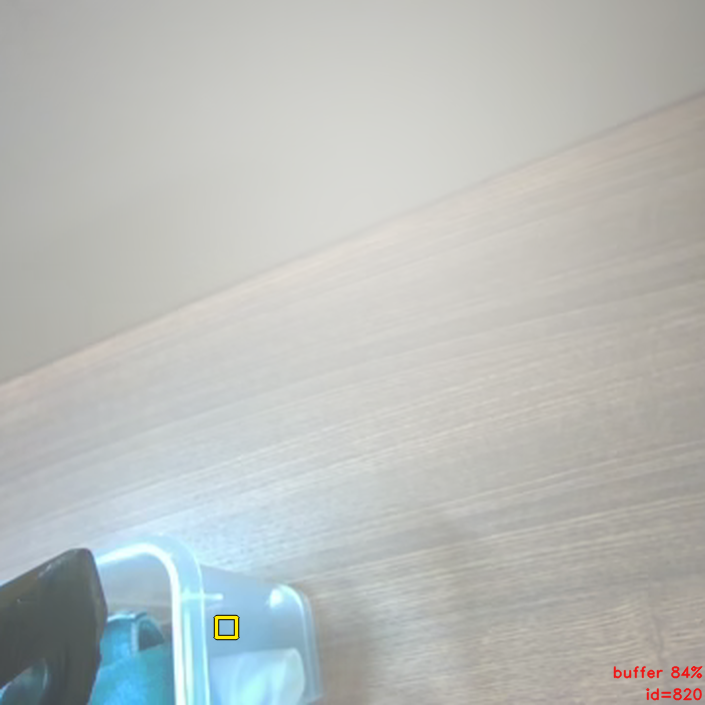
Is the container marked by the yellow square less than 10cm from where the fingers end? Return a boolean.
False
